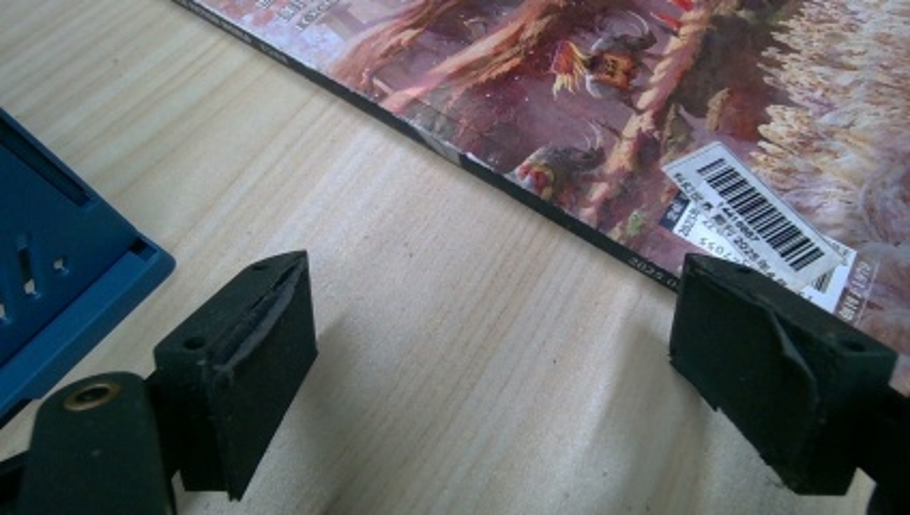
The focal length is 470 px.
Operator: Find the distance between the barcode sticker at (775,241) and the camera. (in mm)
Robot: Maybe 125 mm.
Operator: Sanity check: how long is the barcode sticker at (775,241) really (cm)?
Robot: Around 4.6 cm long.
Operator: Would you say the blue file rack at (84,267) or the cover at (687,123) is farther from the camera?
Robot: The more distant is the cover.
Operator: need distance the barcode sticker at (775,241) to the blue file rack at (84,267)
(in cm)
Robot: It's about 17.7 cm.
